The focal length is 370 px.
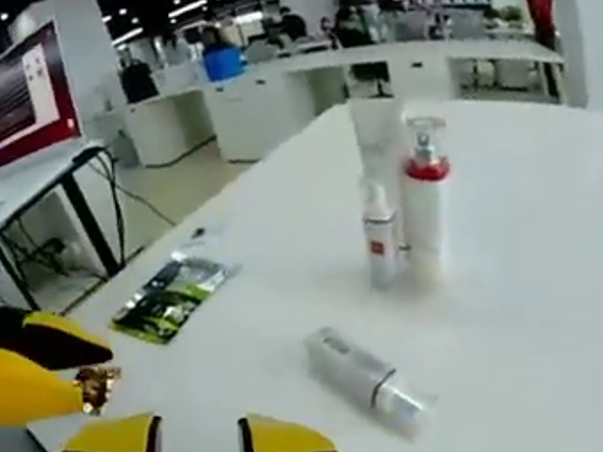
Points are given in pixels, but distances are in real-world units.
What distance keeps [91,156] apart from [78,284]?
1684 millimetres

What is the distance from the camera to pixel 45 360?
14.1 centimetres

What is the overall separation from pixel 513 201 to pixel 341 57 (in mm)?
2535

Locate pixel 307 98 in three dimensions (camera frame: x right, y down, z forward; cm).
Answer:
(9.0, -105.8, 302.1)

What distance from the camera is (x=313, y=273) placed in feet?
1.425

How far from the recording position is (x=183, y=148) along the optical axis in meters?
3.851

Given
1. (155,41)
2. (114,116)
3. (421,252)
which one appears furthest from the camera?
(155,41)

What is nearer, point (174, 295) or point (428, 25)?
point (174, 295)

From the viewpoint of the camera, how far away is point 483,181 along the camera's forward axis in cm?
55.4

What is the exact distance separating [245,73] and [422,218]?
9.952 ft

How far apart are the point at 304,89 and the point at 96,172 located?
1807 mm

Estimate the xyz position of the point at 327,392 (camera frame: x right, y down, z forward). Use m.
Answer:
(0.027, 0.135, 0.288)

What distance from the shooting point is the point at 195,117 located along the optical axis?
3895 millimetres

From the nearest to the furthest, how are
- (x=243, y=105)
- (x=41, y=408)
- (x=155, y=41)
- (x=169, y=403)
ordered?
(x=41, y=408) → (x=169, y=403) → (x=243, y=105) → (x=155, y=41)

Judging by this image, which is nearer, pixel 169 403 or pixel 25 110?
pixel 169 403

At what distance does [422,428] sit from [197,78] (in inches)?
138.88

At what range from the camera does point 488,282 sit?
0.363m

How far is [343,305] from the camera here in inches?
14.91

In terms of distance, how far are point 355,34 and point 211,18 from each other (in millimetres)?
2607

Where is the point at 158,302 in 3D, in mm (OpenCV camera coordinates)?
(-174, 94, 431)

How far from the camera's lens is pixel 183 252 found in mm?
533

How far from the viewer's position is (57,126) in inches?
20.58

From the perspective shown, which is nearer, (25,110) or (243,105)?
(25,110)
